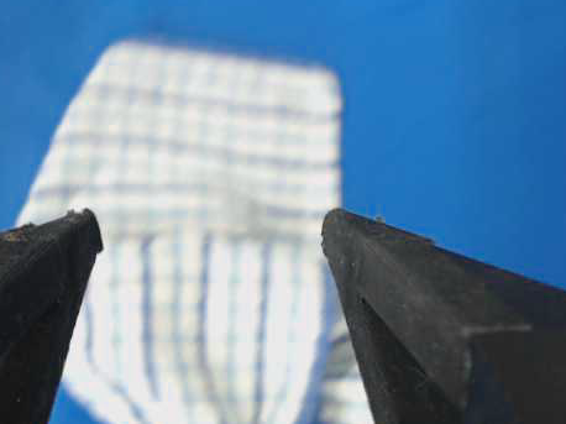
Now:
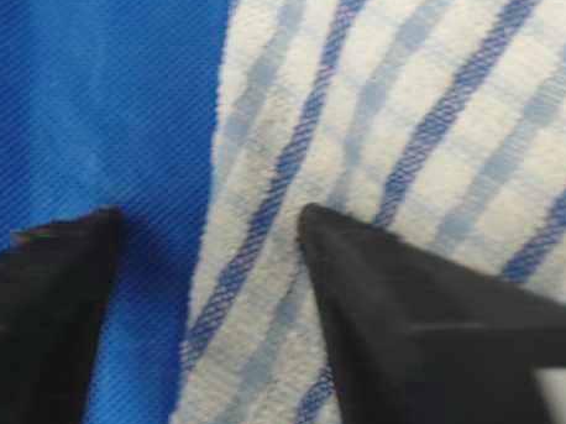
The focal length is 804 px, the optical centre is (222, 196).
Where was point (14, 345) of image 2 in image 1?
on the gripper
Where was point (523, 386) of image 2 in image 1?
on the gripper
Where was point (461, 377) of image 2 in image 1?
on the gripper
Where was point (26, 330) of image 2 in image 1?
on the gripper
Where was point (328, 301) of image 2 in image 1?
on the gripper
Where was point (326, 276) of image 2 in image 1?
on the gripper
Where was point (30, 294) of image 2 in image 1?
on the gripper
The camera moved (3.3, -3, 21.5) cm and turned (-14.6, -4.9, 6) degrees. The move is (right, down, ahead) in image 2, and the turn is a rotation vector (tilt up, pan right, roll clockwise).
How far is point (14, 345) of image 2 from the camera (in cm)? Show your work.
In image 1: it moves with the camera, so can't triangulate
Depth by eye: about 9.2 cm
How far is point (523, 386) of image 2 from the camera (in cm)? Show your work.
In image 1: it moves with the camera, so can't triangulate
Depth by eye: about 8.0 cm
